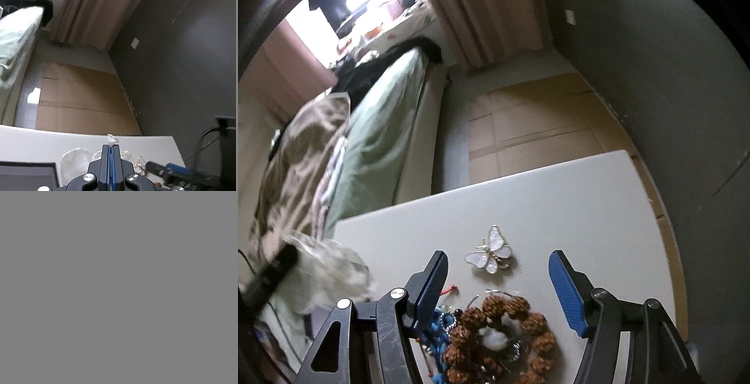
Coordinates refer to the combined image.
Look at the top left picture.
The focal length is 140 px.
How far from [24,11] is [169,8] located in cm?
99.1

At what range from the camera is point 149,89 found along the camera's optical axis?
0.999 metres

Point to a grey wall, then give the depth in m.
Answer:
(214, 54), 0.612 m

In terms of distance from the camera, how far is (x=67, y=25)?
120.7 cm

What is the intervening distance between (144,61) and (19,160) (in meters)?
1.064

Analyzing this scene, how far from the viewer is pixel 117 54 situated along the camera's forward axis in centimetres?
149.3

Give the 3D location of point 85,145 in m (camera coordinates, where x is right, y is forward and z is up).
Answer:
(-0.058, 0.243, -0.090)

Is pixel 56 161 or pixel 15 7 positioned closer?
pixel 56 161

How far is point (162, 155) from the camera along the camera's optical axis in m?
0.312

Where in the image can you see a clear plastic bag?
(112, 139)

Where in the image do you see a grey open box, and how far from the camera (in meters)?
(14, 183), 0.128 meters

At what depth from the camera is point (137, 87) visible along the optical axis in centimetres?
111.9

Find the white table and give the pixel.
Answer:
(26,143)

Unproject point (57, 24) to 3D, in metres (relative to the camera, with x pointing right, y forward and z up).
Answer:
(-0.566, 1.184, 0.701)

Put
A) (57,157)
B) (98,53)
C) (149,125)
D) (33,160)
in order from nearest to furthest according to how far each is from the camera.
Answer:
(33,160)
(57,157)
(149,125)
(98,53)

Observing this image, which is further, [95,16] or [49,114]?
[95,16]

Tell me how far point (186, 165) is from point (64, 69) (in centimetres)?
109.9

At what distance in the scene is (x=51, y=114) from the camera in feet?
2.513

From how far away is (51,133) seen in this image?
8.93 inches

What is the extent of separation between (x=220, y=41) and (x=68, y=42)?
1.326 m

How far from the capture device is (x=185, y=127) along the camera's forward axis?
706 millimetres
